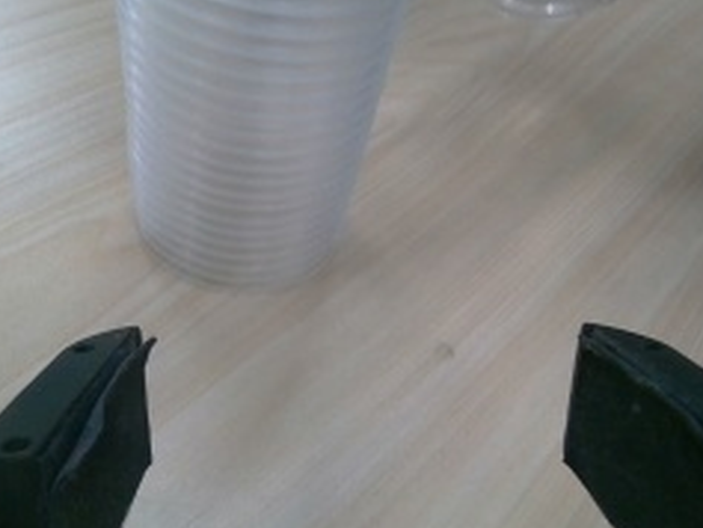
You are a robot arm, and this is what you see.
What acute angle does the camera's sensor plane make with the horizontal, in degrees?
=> 43°
